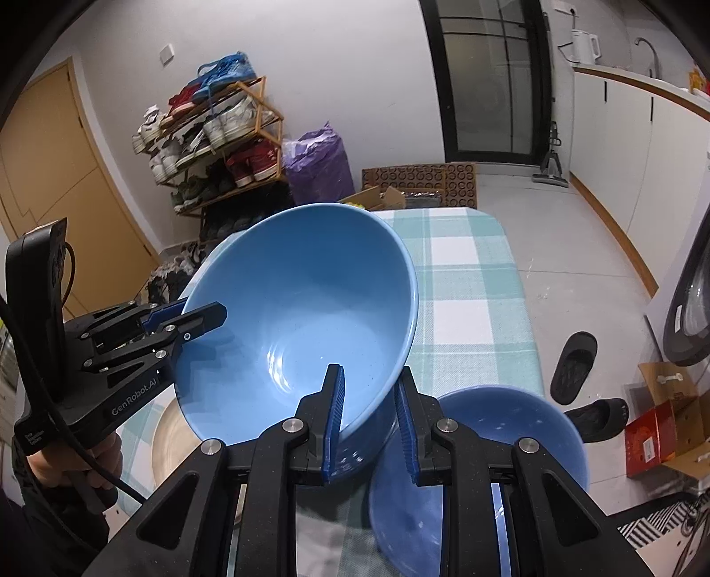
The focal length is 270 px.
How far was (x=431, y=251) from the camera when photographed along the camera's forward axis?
44.6 cm

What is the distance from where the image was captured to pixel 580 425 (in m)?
0.528

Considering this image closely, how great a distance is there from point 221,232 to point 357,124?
79.3 cm

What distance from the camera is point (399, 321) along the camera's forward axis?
157mm

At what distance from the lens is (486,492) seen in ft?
0.162

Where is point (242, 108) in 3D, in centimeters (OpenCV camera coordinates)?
(-45.4, -71.5, 71.1)

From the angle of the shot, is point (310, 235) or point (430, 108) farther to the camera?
point (430, 108)

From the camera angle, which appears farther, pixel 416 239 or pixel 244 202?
pixel 244 202

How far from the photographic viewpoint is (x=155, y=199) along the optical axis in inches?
53.85

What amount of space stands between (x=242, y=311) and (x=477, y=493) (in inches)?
7.95

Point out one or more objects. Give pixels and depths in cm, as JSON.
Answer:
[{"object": "beige plate", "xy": [173, 444], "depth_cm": 27.7}, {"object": "large blue bowl", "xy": [302, 320], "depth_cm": 21.7}, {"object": "checked tablecloth", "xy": [466, 289], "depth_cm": 37.8}]

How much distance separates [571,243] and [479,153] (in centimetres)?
89.3

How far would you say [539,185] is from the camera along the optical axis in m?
1.380

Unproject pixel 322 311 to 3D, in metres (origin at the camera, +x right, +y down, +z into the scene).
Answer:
(-0.036, 0.004, 0.214)

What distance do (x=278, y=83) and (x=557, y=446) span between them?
1.336 m

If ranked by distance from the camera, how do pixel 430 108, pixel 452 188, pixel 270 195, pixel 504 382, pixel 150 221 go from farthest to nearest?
pixel 150 221
pixel 270 195
pixel 452 188
pixel 430 108
pixel 504 382

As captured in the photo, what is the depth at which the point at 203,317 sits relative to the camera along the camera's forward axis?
0.160m

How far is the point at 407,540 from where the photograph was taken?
0.151 m
